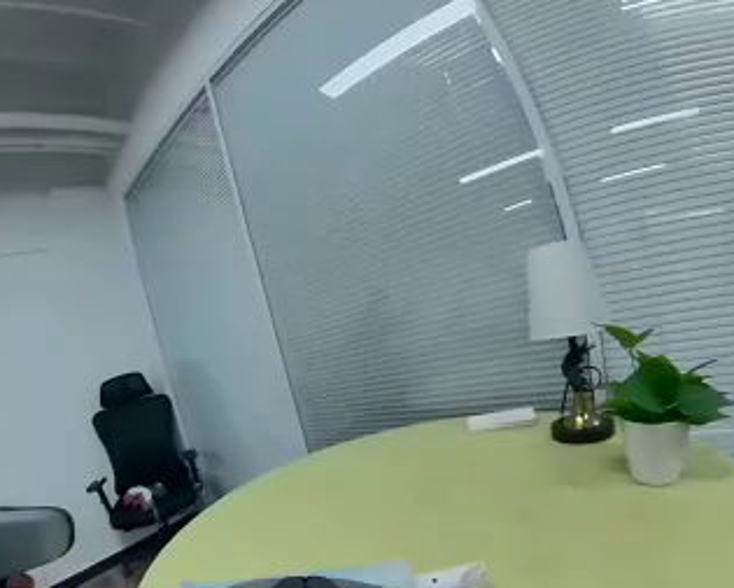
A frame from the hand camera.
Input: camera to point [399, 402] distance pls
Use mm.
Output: Roughly 1132 mm.
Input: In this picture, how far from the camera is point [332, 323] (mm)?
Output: Somewhere near 1269 mm.
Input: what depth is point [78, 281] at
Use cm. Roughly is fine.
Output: I'd say 186 cm.
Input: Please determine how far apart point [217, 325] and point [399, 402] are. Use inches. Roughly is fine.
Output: They're about 40 in apart.
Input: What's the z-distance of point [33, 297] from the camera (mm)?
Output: Somewhere near 1636 mm.
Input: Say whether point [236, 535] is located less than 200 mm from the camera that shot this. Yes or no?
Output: No
